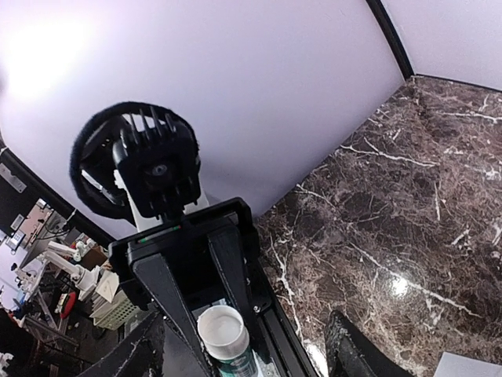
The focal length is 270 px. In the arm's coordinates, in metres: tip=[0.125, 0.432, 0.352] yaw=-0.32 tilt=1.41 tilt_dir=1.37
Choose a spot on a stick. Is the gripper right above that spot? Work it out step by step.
Stick: at (221, 332)
Spot straight below the gripper: below the picture
Gap right in the picture ≈ -0.019 m
Gap up in the picture ≈ 0.004 m
Picture right, in the arm's axes = (cos(yaw), sin(yaw)) = (cos(-0.32), sin(-0.32)) = (0.949, -0.315)
Picture up, in the arm's axes = (-sin(yaw), cos(yaw)) = (0.315, 0.949)
Move = gap right × picture right + gap up × picture up = -0.019 × (0.949, -0.315) + 0.004 × (0.315, 0.949) = (-0.017, 0.010) m
Goal = tip + move = (0.125, 0.432) + (-0.017, 0.010) = (0.108, 0.442) m
Distance to move = √((-0.017)² + 0.010²) = 0.01972 m
Lined up (within 0.02 m)? 0.01972 < 0.02, so yes
